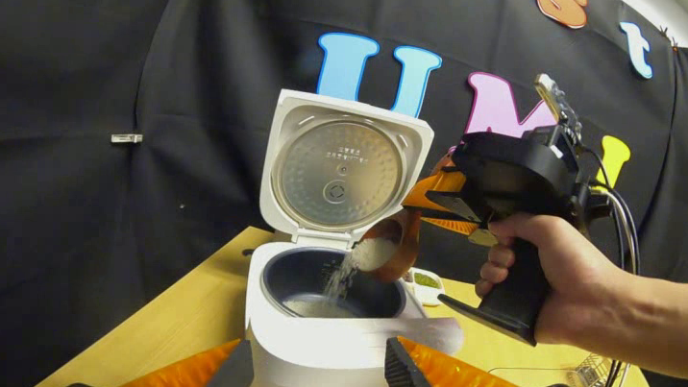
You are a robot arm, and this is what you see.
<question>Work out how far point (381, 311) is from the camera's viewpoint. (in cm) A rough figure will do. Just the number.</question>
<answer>43</answer>
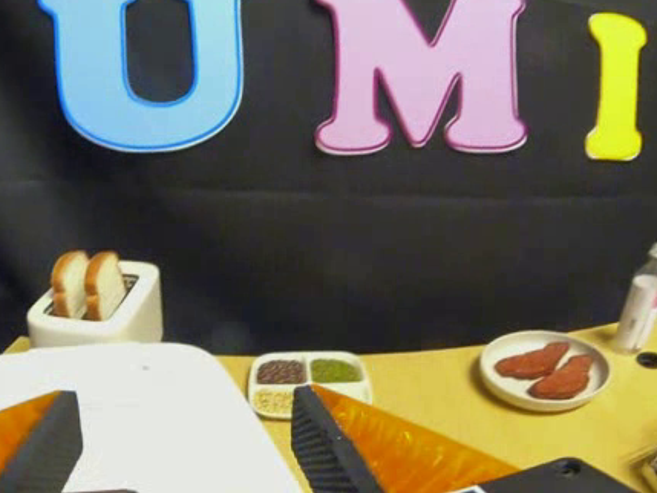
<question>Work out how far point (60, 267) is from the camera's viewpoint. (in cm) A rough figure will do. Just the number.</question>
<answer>53</answer>
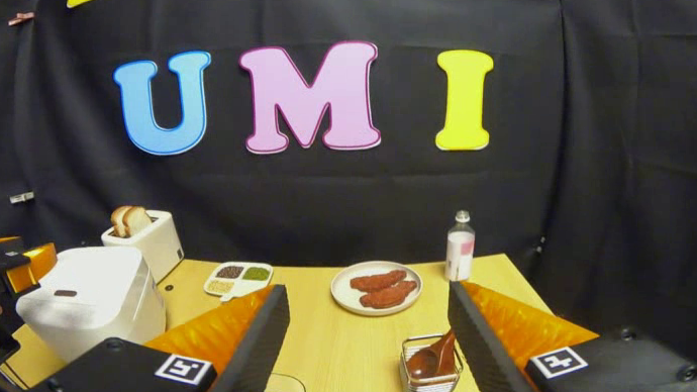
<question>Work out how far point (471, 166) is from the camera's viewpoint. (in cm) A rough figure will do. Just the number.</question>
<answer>86</answer>
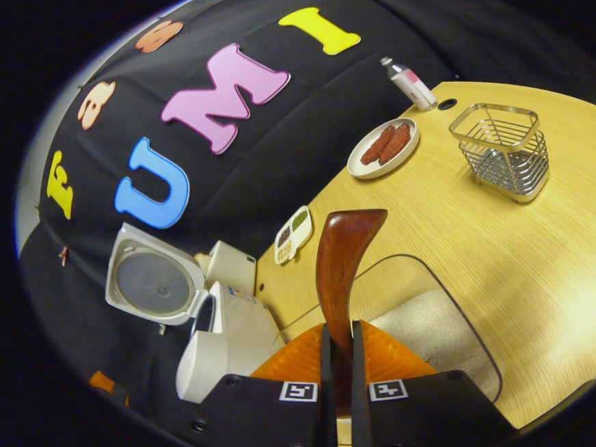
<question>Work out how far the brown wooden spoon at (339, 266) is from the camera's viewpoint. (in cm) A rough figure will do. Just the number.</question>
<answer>9</answer>
